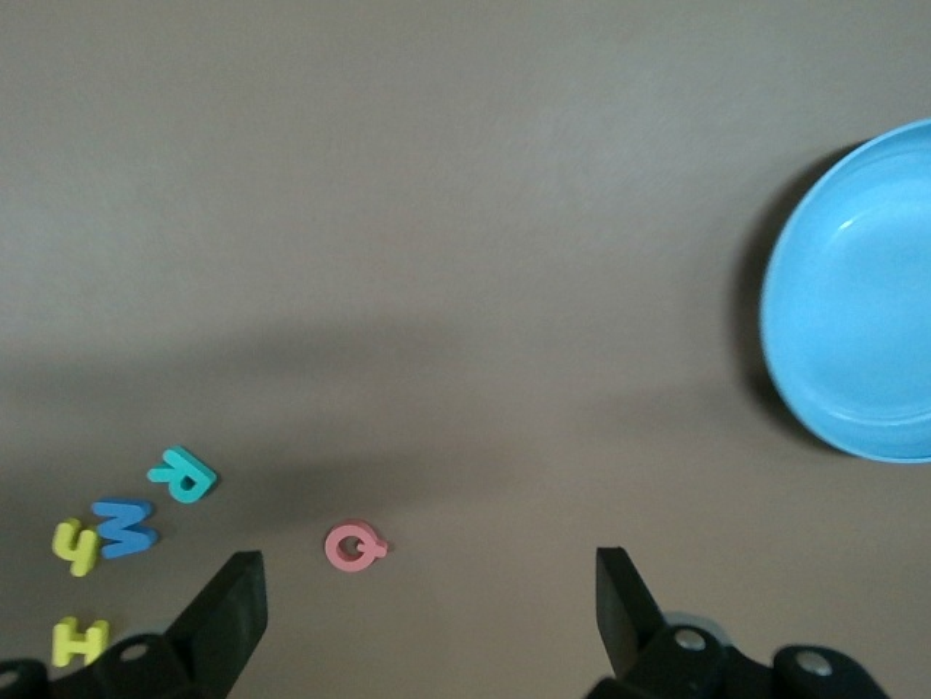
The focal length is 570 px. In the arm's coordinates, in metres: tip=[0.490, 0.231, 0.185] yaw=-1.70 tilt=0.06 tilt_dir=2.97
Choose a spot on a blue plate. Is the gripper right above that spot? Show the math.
Blue plate: at (845, 316)
Going straight down, the gripper lands at: (449, 395)
Gap right in the image ≈ 0.243 m
Gap up in the image ≈ 0.046 m
Image right, in the arm's axes = (cos(yaw), sin(yaw)) = (cos(-1.70), sin(-1.70)) = (-0.129, -0.992)
Image up, in the arm's axes = (-sin(yaw), cos(yaw)) = (0.992, -0.129)
Move = gap right · image right + gap up · image up = 0.243 · (-0.129, -0.992) + 0.046 · (0.992, -0.129) = (0.014, -0.247) m
Target = tip + move = (0.490, 0.231) + (0.014, -0.247) = (0.504, -0.016) m
Length of the move = √(0.014² + (-0.247)²) = 0.247 m
Lined up (within 0.02 m)? 0.247 ≥ 0.02, so no
